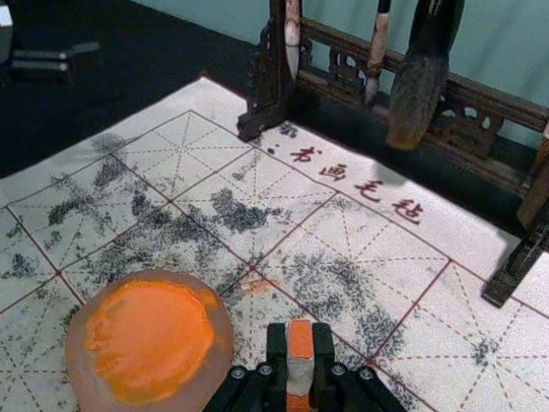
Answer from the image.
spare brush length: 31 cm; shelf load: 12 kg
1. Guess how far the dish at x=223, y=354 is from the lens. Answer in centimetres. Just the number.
22.5
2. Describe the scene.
A white calligraphy mat with red grid lines and dark ink stains lies on a black surface. A round dish of orange paint sits near a black gripper, which has an orange and white object between its jaws. Behind them, brushes hang from a dark carved wooden rack.
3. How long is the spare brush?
The spare brush is 31 cm long.
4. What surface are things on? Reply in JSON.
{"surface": "white felt mat with a red grid and dark ink stains"}
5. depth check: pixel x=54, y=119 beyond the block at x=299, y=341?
Yes
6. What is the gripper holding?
An orange and white block-like object
